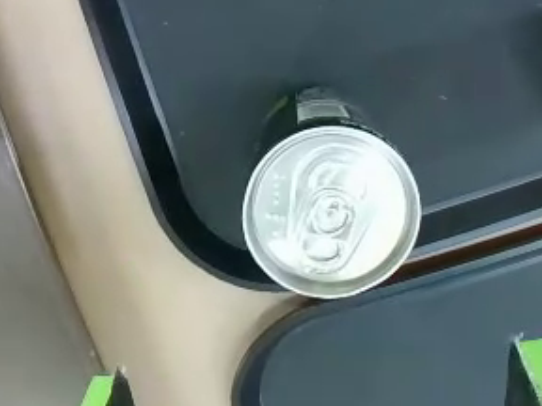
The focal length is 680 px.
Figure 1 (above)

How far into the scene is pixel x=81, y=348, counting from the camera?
33.8cm
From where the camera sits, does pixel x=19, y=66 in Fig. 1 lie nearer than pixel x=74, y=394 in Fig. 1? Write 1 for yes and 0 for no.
1
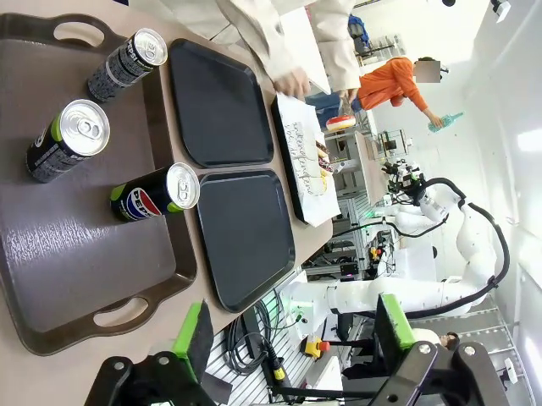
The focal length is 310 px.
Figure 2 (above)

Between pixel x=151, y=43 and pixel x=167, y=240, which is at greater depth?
pixel x=167, y=240
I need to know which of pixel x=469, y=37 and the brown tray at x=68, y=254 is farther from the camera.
pixel x=469, y=37
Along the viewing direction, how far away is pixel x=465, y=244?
95.0cm
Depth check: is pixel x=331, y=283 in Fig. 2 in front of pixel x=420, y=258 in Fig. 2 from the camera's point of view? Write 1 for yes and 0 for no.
1
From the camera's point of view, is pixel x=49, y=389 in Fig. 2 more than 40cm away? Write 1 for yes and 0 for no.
0
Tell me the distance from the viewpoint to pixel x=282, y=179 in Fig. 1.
19.1cm
